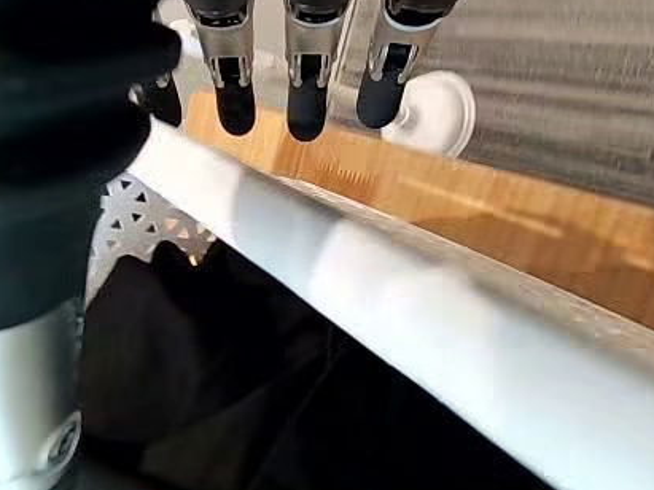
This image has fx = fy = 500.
[request] Camera-to-point at (50, 338) range?
A) 6.8 cm B) 32.3 cm C) 14.8 cm D) 70.5 cm
[reply] A)
[request] Give me the depth of the point at (83, 382).
A) 1.8 cm B) 8.7 cm C) 4.0 cm D) 19.0 cm
[reply] D)
[request] How far apart are the point at (393, 0) and the point at (83, 382) in real space, point to point?
A) 34.4 cm B) 17.3 cm
[reply] B)
[request] how far away is the point at (91, 229) from the camera in this shot
A) 6.8 cm B) 14.2 cm
[reply] A)
